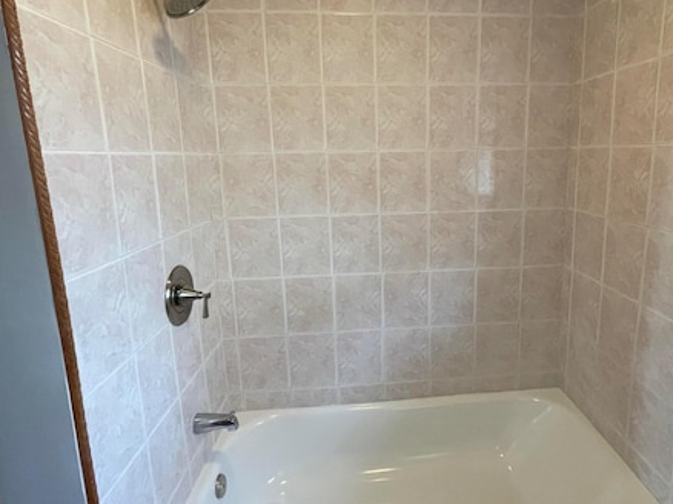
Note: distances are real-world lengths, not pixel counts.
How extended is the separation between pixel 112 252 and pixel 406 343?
1053 millimetres

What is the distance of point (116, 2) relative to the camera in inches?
36.2

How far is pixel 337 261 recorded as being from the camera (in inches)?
59.1

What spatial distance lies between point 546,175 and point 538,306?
20.3 inches

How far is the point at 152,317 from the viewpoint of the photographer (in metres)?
1.07

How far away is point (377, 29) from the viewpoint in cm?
130

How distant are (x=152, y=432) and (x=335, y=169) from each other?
914 millimetres

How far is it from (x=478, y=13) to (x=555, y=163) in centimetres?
60

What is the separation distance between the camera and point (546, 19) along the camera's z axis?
1.25m

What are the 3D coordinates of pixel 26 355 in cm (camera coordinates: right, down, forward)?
(-50, 17, 76)

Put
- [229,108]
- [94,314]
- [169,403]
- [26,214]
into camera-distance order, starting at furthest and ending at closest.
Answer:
[229,108] → [169,403] → [94,314] → [26,214]

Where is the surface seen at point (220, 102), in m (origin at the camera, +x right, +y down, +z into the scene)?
(-0.37, -0.51, 1.39)

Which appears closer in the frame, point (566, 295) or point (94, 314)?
point (94, 314)

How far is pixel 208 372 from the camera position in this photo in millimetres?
1444

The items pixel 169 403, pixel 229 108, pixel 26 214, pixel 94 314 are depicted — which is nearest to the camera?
pixel 26 214

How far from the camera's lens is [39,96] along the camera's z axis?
2.32 feet

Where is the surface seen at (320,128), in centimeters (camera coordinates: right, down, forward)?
(-4, -43, 139)

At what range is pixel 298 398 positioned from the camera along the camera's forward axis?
1.65m

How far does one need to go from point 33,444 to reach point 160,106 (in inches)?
31.0

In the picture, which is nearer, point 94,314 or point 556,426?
point 94,314

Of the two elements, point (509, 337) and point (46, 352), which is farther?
point (509, 337)

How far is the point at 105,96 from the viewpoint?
2.91ft

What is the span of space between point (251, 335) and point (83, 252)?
0.85 m
